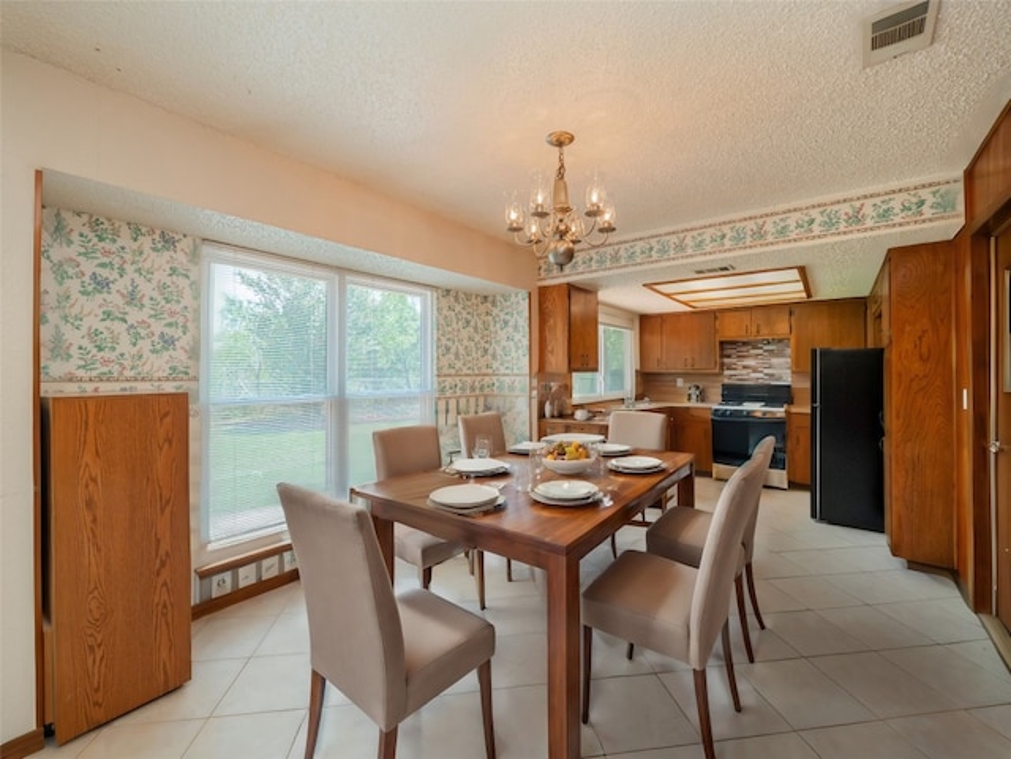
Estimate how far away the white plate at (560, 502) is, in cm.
169.8
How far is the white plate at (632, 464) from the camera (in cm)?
223.0
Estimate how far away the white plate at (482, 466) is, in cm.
225.1
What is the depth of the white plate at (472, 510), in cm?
163.4
